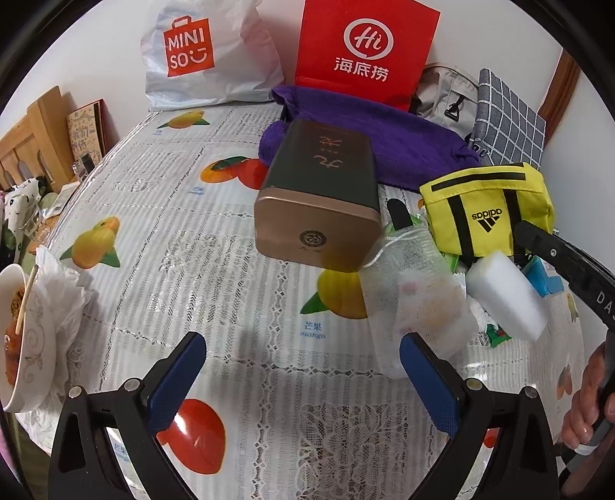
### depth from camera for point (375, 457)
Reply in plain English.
11.6 cm, roughly.

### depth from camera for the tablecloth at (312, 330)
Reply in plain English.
15.7 cm, roughly.

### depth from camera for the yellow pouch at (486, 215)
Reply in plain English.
13.4 cm, roughly.

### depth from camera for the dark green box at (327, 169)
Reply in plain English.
15.1 cm, roughly.

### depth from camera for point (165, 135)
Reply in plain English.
26.0 cm, roughly.

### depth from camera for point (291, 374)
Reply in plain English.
14.1 cm, roughly.

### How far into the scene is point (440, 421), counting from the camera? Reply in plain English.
Estimated at 6.2 cm.

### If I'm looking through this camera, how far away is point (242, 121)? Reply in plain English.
Looks like 29.4 cm.

